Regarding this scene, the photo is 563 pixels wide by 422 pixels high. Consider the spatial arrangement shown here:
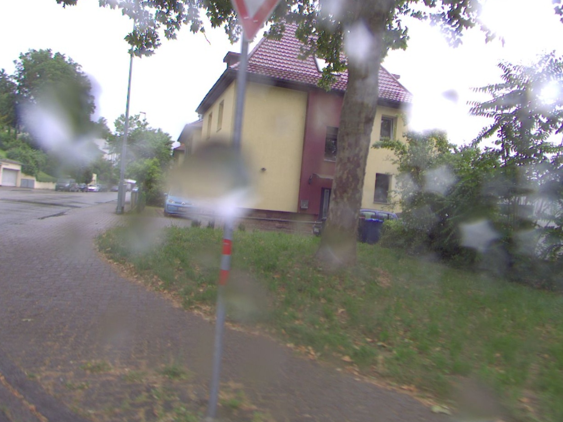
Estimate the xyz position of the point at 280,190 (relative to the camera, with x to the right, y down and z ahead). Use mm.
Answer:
(-62, -950, 21818)

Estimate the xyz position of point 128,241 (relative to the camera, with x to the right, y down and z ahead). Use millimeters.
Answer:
(-3287, 638, 9727)

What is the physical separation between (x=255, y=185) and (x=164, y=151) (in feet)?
59.5

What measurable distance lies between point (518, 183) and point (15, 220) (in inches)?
557

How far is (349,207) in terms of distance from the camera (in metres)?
7.42

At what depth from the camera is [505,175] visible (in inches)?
409

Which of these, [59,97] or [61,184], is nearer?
[61,184]

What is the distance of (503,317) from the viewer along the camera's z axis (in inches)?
235

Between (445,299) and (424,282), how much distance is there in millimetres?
823

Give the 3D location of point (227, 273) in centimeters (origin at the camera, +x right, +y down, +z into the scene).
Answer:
(-84, 92, 694)

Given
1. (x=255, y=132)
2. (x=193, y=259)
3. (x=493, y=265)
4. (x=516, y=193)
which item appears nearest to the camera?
(x=193, y=259)

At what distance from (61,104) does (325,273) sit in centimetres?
8071

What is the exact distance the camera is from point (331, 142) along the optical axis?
83.6 feet

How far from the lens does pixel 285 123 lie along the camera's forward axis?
21.8m

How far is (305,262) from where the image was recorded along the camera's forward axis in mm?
7619

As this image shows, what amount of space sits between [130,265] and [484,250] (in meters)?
7.11

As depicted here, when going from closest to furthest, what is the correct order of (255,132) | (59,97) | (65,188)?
1. (255,132)
2. (65,188)
3. (59,97)

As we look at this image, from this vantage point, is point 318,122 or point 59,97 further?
point 59,97

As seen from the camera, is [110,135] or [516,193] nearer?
[516,193]

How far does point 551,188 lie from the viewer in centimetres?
1093

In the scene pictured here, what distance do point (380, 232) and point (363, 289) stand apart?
9643 mm

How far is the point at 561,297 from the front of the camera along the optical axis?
826cm

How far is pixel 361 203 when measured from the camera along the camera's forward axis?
759cm
